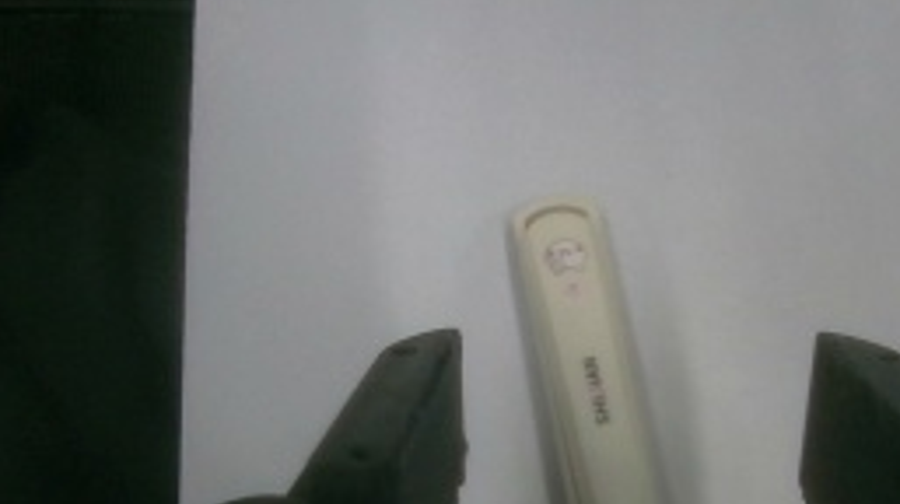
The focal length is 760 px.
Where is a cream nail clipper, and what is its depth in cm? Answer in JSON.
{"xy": [586, 397], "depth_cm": 12.9}
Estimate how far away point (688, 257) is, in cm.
14.3
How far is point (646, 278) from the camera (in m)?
0.142
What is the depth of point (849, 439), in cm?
8.8
